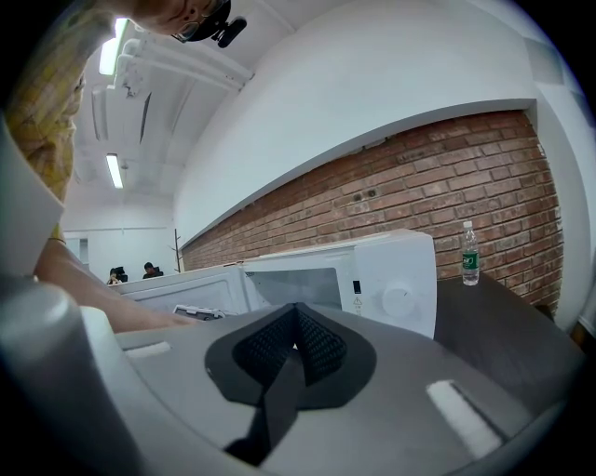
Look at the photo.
The range from the camera to the point at (238, 244) is 50.9in.
Measured point to point, the point at (410, 223) and the point at (238, 244) are 52.1in apart.
The camera sees the point at (272, 238) at a depth of 39.8in.
Straight-line distance, the point at (272, 238) to the point at (205, 172): 53.2in.
The camera is separated from the point at (369, 262) by 6.6in.
The picture puts the point at (420, 267) at a depth of 5.0in.
For the point at (177, 317) versus the point at (410, 223), the deeper object is the point at (410, 223).
